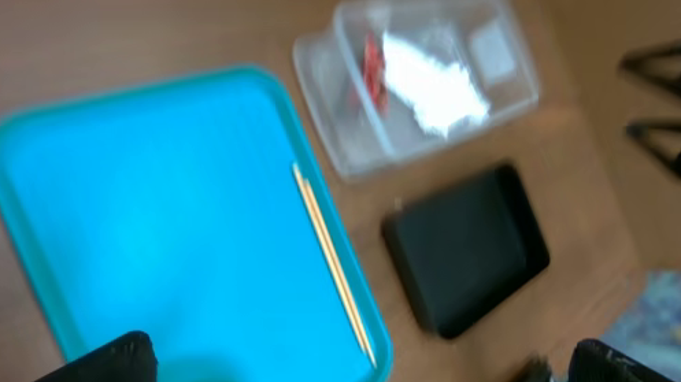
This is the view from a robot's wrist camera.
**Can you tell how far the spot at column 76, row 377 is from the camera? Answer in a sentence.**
I'd say 0.073 m.

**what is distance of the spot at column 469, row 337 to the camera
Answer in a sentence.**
That's 0.628 m.

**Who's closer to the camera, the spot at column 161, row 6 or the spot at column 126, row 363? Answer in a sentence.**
The spot at column 126, row 363 is closest.

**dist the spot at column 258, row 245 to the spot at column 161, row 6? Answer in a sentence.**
That's roughly 0.288 m.

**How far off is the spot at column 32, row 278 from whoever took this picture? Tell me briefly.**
Around 0.391 m.

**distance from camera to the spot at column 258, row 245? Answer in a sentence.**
It's about 0.503 m away.

